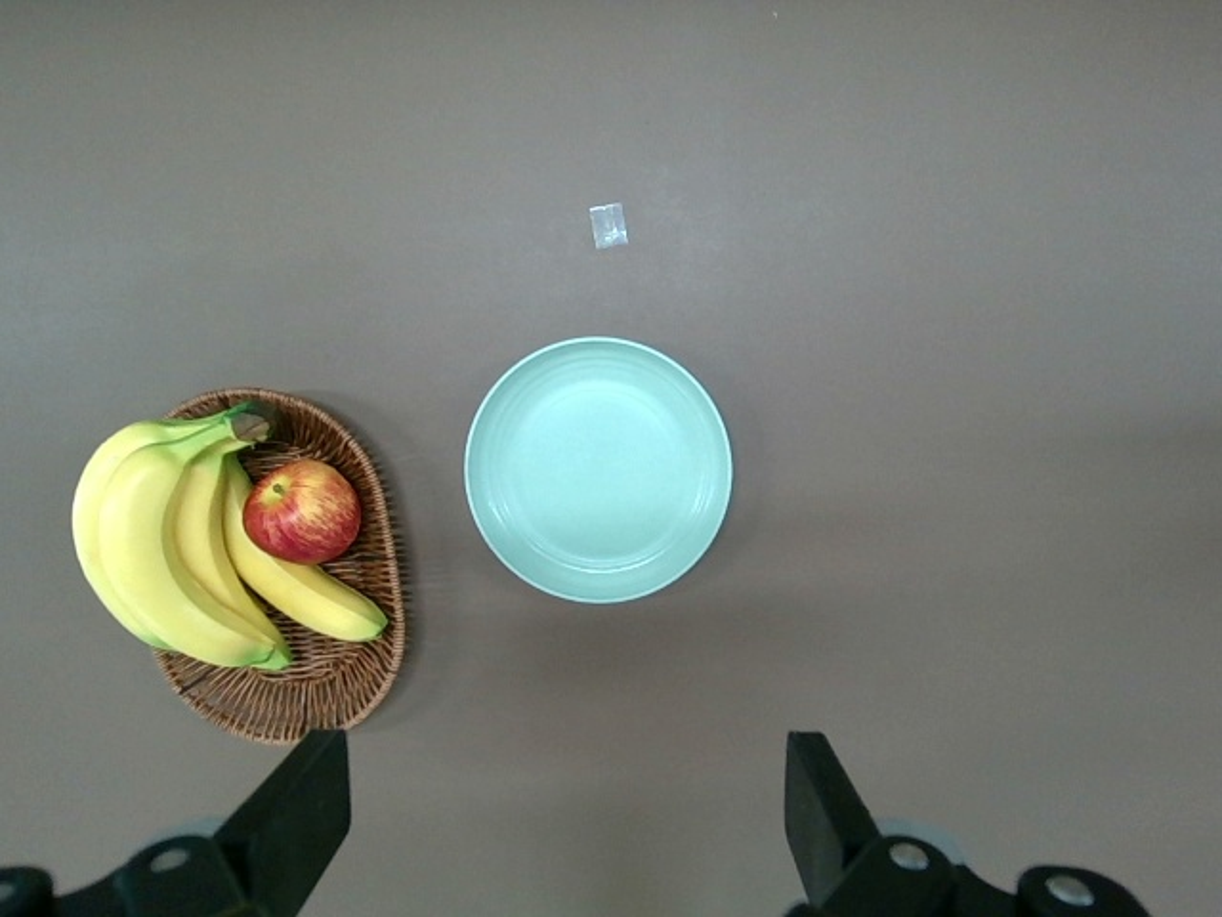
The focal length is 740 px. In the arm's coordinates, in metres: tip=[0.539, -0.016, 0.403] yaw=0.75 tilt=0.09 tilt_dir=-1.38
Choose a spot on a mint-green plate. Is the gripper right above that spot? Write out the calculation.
Mint-green plate: at (600, 469)
Going straight down, the gripper lands at: (630, 459)
Error right in the image ≈ -0.022 m
Error up in the image ≈ -0.006 m
Image right, in the arm's axes = (cos(yaw), sin(yaw)) = (cos(0.75), sin(0.75)) = (0.732, 0.682)
Image up, in the arm's axes = (-sin(yaw), cos(yaw)) = (-0.682, 0.732)
Move = error right × image right + error up × image up = -0.022 × (0.732, 0.682) + (-0.006) × (-0.682, 0.732) = (-0.012, -0.019) m
Target = tip + move = (0.539, -0.016) + (-0.012, -0.019) = (0.527, -0.035) m
Length of the move = √((-0.012)² + (-0.019)²) = 0.022 m
Lined up (within 0.02 m)? 0.022 ≥ 0.02, so no
